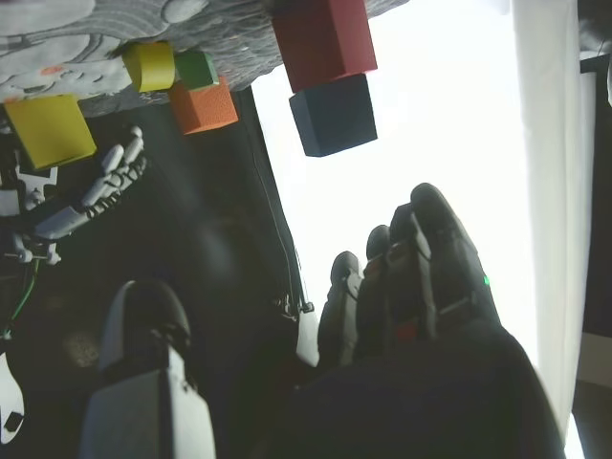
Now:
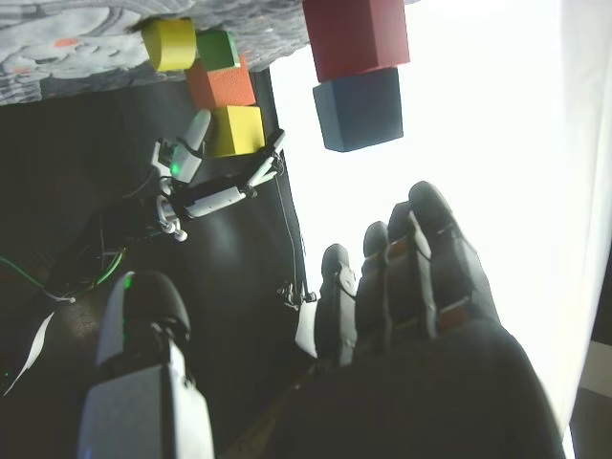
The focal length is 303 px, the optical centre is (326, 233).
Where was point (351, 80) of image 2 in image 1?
[322, 88]
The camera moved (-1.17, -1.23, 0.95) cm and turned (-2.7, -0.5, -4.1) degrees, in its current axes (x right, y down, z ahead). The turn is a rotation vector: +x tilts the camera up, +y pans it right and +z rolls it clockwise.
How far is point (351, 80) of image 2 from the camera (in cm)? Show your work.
Same point in image 1: (322, 88)
Lens distortion: small
With the camera's turn undone = (322, 88) rotated by (2.7, 0.5, 4.1) degrees = (336, 70)
Shift in x = 336 − 351 = -15 px
Pixels from centre = 336 − 326 = 10 px
Depth = (focal length × move right − pixels from centre × move ahead) / shift = (303 × (-1.17) − 10 × 0.95) / (-15) = (-354.51 − 9.5) / (-15) = -364.01 / (-15) = 24.3 cm
